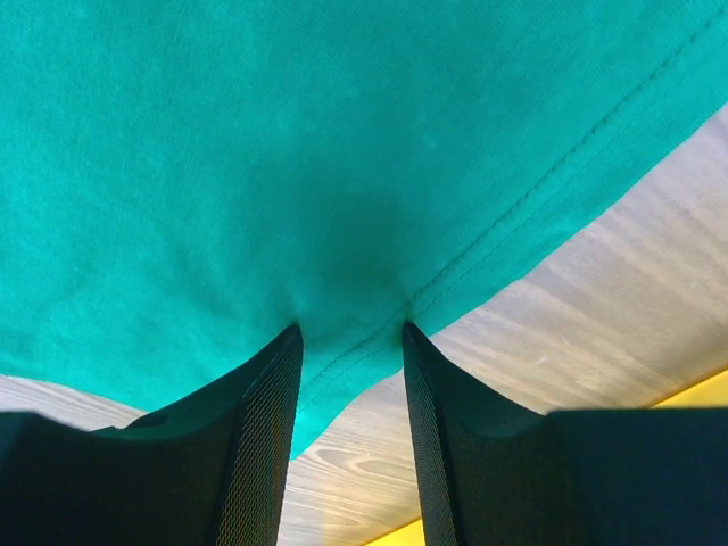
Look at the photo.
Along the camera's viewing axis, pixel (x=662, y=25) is 8.7 centimetres out.
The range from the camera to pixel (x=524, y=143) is 10.4 centimetres.
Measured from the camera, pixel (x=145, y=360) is 15.7 centimetres away.
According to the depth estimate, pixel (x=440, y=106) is 9.7 centimetres from the camera.
